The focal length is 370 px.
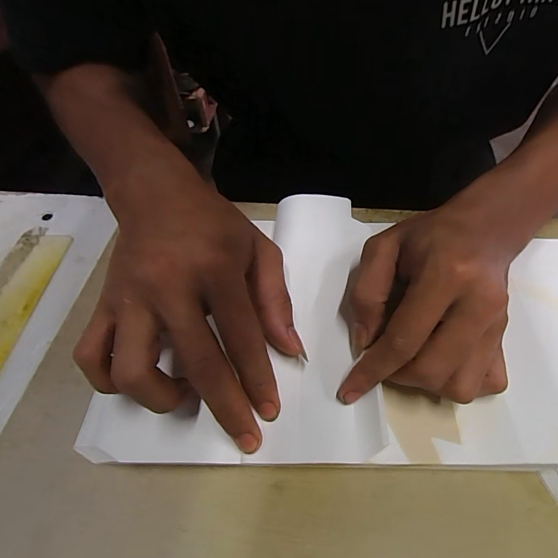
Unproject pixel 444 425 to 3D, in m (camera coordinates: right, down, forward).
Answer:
(0.090, 0.079, 0.187)

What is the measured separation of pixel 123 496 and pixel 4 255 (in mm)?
213

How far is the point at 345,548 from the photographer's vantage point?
166mm

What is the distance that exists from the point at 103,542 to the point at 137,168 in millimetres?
198

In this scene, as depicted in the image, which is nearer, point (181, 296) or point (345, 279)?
point (181, 296)

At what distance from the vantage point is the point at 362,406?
0.636 ft

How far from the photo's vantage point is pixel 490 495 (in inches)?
6.77

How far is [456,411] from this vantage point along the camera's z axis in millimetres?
191

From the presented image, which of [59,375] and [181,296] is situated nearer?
[181,296]

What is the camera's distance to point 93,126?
0.27 m

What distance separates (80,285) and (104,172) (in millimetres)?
84

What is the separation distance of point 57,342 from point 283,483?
0.554 feet

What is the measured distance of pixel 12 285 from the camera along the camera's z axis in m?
0.29

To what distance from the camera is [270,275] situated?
0.21 meters

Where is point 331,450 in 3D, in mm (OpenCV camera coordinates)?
(28, 89, 186)

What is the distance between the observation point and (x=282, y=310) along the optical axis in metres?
0.21

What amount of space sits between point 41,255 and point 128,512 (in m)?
0.20

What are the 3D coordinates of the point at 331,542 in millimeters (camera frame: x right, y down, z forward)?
(26, 125, 169)

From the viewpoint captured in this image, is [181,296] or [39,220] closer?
[181,296]

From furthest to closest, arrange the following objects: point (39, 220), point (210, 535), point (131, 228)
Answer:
1. point (39, 220)
2. point (131, 228)
3. point (210, 535)

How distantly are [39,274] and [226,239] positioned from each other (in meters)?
0.18

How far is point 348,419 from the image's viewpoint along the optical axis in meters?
0.19

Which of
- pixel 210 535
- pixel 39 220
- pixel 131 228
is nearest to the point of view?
pixel 210 535
